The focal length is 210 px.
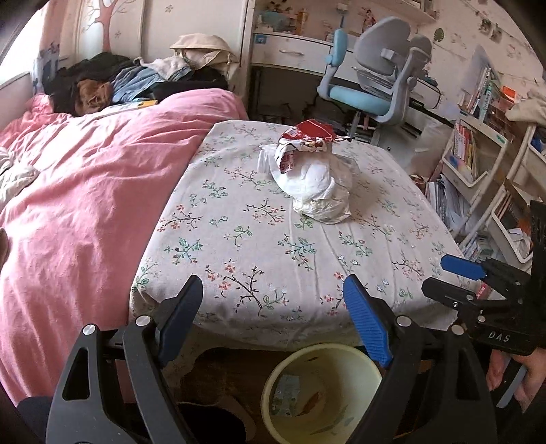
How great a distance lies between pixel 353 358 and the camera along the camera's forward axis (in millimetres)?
320

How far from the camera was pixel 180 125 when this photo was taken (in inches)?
15.95

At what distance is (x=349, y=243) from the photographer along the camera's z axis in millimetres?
267

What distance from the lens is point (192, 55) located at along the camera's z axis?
75.8cm

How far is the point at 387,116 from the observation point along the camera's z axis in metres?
0.70

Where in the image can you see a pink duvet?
(85, 191)

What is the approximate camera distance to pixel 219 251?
0.23 m

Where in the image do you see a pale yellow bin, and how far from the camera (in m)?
[321, 393], 0.417 m

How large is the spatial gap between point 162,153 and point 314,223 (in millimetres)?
285

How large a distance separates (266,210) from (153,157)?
22.2 centimetres

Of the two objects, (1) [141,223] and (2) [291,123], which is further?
(2) [291,123]

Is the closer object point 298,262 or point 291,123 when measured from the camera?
point 298,262

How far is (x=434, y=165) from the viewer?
82.9 cm

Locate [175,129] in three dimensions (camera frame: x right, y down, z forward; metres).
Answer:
(-0.209, -0.202, 0.392)

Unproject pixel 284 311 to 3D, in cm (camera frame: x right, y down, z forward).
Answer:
(1.3, 8.8, 19.7)

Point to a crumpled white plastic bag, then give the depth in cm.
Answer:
[314, 186], 27.3 cm

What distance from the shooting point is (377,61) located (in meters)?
0.59

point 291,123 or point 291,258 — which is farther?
point 291,123

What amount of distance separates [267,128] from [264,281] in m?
0.44

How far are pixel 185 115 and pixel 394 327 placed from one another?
54.8cm
